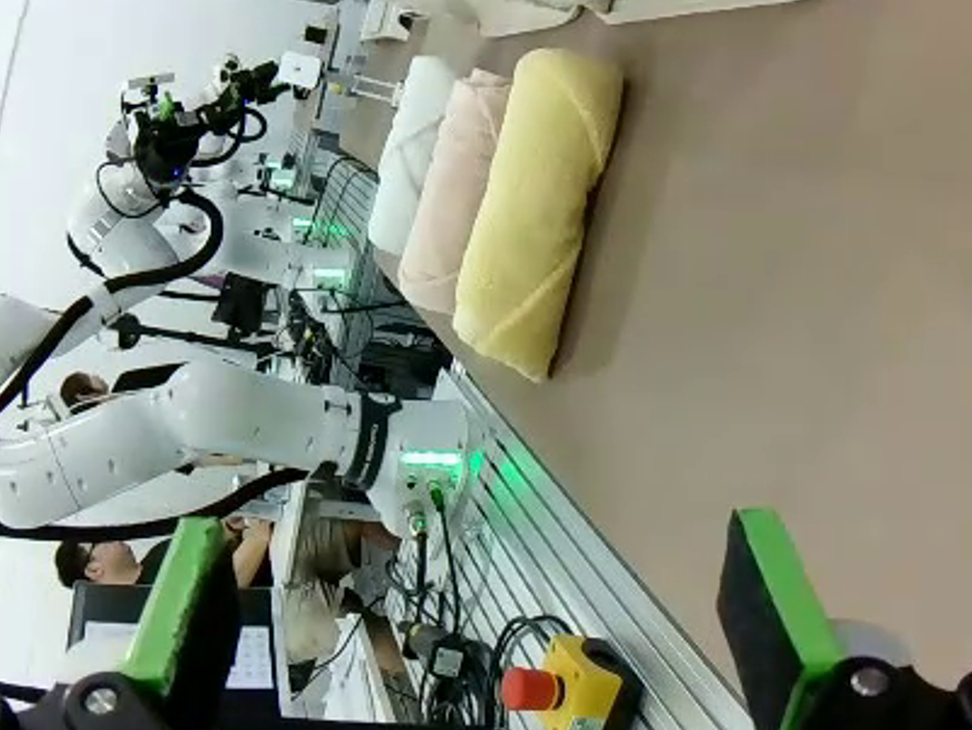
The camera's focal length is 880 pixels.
- How wide must the gripper open to fit around the yellow towel @ <561, 117> (cm)?
- 7.0 cm, roughly.
- Depth reading at the yellow towel @ <561, 117> (cm)?
- Close to 57.0 cm.
- What does the yellow towel @ <561, 117> measure lengthwise (cm)?
- It's about 21.0 cm long.
